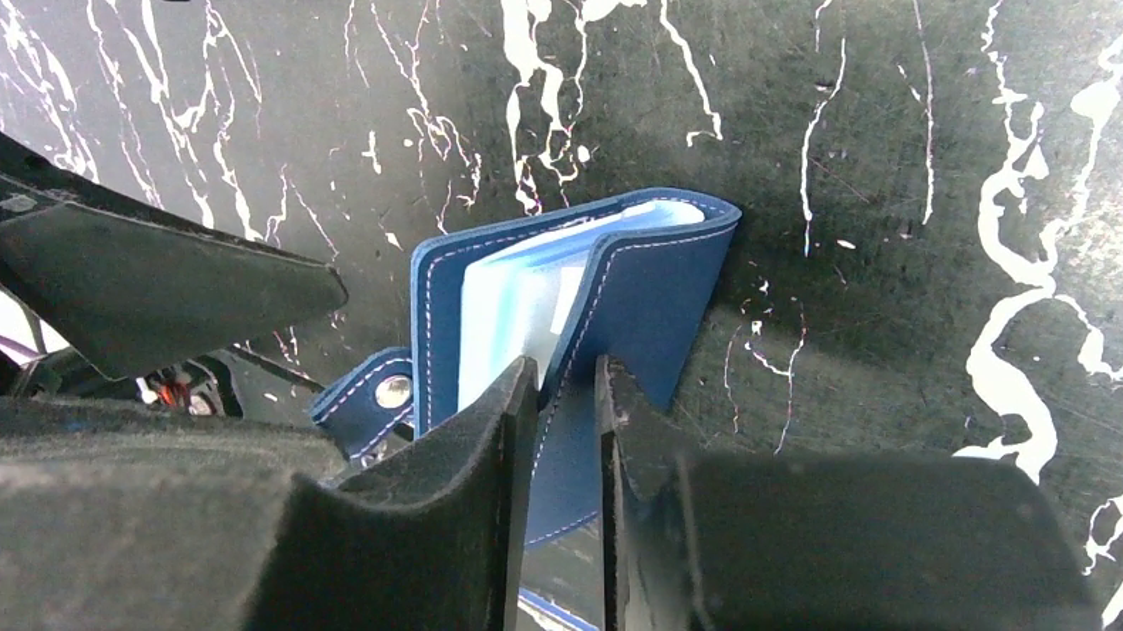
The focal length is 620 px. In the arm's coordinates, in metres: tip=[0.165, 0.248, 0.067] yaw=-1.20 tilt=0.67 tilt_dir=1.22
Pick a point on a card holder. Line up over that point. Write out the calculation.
Card holder: pixel (651, 269)
Spot straight below the gripper: (564, 369)
Gap right in the picture ≈ 0.016 m
Gap up in the picture ≈ 0.024 m
Picture right, in the arm's axes = (cos(yaw), sin(yaw)) = (cos(-1.20), sin(-1.20)) = (0.362, -0.932)
Picture up, in the arm's axes = (-sin(yaw), cos(yaw)) = (0.932, 0.362)
Move = gap right · picture right + gap up · picture up = 0.016 · (0.362, -0.932) + 0.024 · (0.932, 0.362) = (0.028, -0.006) m
New position = tip + move = (0.165, 0.248) + (0.028, -0.006) = (0.193, 0.242) m
Length of the move = √(0.028² + (-0.006)²) = 0.029 m
Lined up already (within 0.02 m)? 0.029 ≥ 0.02, so no
